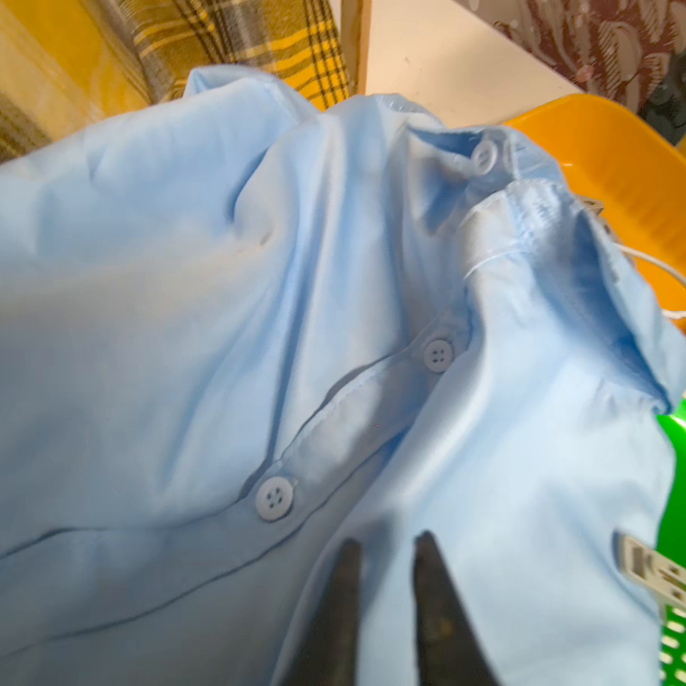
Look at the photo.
Input: gripper needs to line up with the light blue long-sleeve shirt at 255,330 — move left or right?
Output: Left
Input: Would a 20 cm forward shift leave the gripper's fingertips beyond the yellow plastic tray at 670,215? Reply YES or NO.
Output: NO
Input: Left or right: which way does the yellow plastic tray at 670,215 travel to reach the light blue long-sleeve shirt at 255,330 in this shot?
Output: Left
Input: The light blue long-sleeve shirt at 255,330 is the goal; which way does the yellow plastic tray at 670,215 move relative to the camera: farther or closer?
Output: Closer
Input: Answer up or down. In the frame, which way is the yellow plastic tray at 670,215 from the light blue long-sleeve shirt at 255,330?
Output: Up
